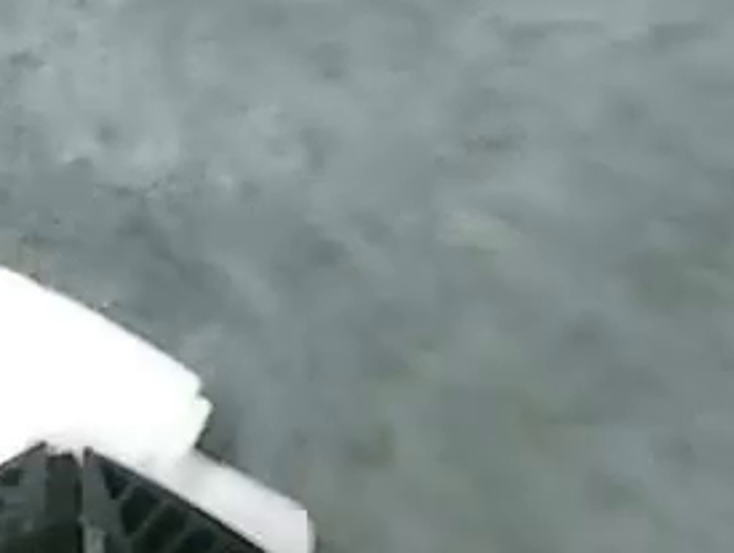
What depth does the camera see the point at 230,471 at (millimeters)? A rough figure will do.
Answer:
Approximately 154 mm.
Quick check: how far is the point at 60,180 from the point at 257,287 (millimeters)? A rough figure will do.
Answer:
Close to 28 mm.
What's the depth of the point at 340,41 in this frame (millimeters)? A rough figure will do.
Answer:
Around 143 mm.
